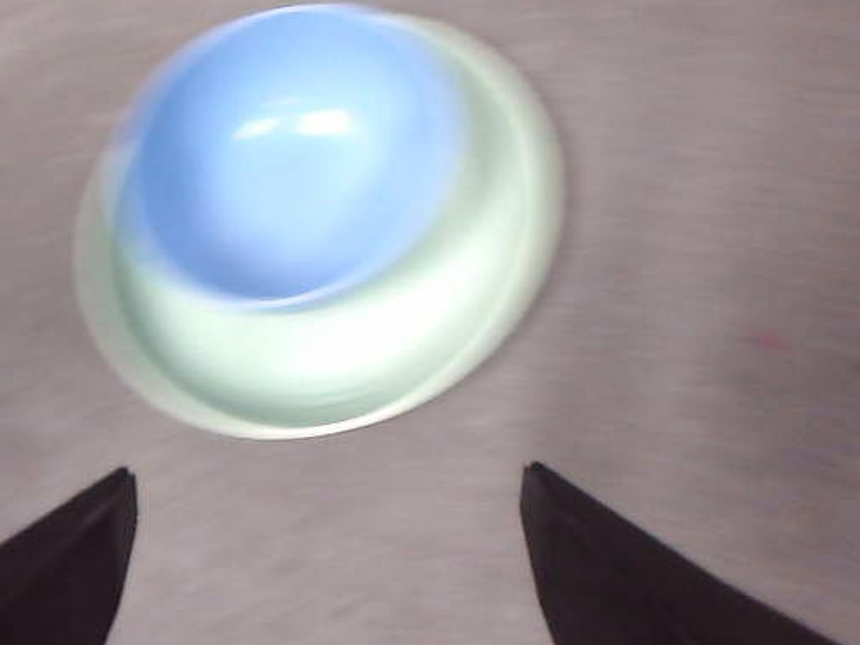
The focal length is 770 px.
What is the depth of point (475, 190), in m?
0.34
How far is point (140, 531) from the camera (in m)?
0.32
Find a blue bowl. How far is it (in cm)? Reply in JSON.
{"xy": [287, 152], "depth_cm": 37.1}
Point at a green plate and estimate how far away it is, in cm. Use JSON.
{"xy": [333, 352], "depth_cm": 32.9}
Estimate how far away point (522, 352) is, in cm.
31.8
